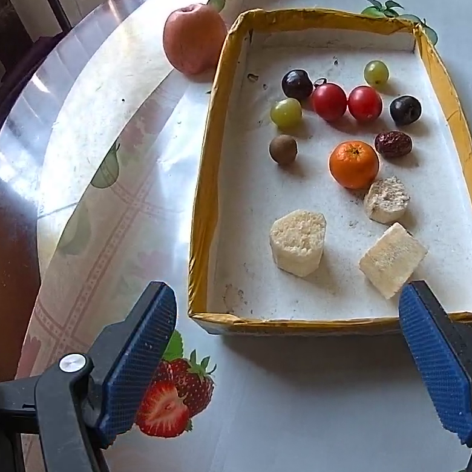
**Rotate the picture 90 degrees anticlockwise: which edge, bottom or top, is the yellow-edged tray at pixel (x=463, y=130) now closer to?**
Top

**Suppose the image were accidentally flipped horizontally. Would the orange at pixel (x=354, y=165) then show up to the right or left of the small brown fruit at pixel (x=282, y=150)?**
Left

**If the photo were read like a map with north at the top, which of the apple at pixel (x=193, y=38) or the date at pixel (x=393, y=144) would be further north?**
The apple

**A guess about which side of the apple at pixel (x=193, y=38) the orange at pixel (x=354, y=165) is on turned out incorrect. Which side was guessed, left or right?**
Left

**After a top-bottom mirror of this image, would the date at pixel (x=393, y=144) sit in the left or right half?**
Right

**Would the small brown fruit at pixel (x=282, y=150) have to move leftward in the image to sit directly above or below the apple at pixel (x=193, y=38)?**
Yes

